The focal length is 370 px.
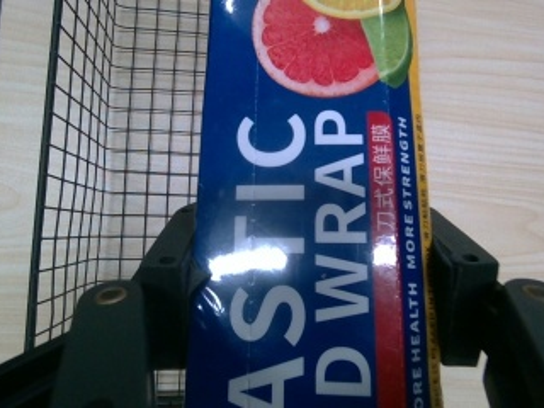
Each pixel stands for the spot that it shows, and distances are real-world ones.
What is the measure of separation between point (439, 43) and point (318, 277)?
9.86 inches

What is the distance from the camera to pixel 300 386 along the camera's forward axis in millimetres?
68

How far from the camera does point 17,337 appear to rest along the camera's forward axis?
0.21 metres

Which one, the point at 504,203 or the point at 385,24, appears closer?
the point at 385,24

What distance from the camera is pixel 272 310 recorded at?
7.1cm

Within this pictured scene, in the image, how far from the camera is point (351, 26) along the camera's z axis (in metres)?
0.08

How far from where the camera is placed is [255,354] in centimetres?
7.0

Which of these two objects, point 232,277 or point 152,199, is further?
point 152,199

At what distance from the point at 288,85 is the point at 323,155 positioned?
0.69 inches

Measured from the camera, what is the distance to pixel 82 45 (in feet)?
0.74

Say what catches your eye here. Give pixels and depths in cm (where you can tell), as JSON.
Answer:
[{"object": "mesh wall", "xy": [111, 128]}, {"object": "pale wooden tabletop", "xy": [521, 128], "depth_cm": 26.3}]

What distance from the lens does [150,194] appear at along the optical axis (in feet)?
0.74

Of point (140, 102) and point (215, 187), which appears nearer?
point (215, 187)

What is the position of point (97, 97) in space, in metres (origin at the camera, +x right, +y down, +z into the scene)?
(-0.106, -0.065, 0.223)

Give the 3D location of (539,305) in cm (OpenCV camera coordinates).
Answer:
(4.7, 1.8, 6.5)

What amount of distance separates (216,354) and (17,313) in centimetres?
20.2

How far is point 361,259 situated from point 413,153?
26mm

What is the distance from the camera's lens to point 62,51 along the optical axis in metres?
0.22
